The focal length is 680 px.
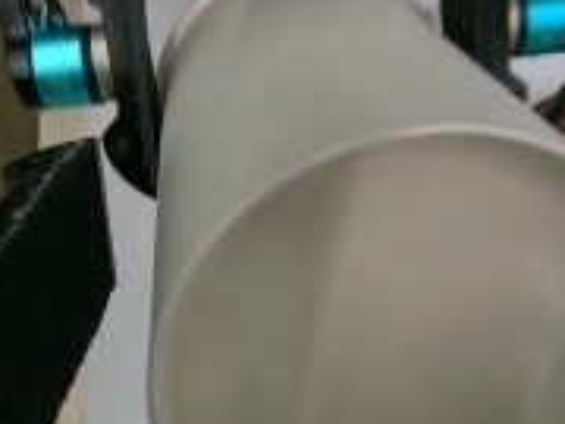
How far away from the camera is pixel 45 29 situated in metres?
0.12

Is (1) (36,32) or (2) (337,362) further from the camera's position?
(1) (36,32)

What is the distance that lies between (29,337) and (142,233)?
6.11 inches

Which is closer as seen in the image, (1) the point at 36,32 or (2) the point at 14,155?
(1) the point at 36,32

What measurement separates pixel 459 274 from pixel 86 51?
0.237 feet

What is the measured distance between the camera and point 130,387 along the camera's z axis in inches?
8.36

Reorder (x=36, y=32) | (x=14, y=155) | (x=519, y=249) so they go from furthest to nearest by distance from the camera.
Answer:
(x=14, y=155) → (x=36, y=32) → (x=519, y=249)

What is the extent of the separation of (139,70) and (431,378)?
0.07 metres

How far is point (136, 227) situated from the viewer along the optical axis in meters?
0.23

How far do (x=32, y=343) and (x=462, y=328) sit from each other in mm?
50

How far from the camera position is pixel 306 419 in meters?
0.08

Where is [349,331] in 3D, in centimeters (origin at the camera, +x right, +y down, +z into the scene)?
(0.8, 1.4, 7.9)

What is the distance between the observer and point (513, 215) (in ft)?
0.23

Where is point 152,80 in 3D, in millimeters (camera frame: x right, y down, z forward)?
(-22, -22, 116)

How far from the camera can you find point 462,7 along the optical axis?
0.12 meters

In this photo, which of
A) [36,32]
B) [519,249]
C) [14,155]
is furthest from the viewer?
[14,155]

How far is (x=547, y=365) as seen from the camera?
3.18 inches

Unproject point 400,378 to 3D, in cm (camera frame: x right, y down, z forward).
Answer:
(1.4, 2.0, 8.1)

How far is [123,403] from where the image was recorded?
21.0 cm

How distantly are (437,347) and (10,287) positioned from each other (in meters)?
0.05

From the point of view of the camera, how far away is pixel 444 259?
0.245ft

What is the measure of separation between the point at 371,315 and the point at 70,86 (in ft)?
0.22

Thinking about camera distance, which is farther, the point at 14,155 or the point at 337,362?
the point at 14,155
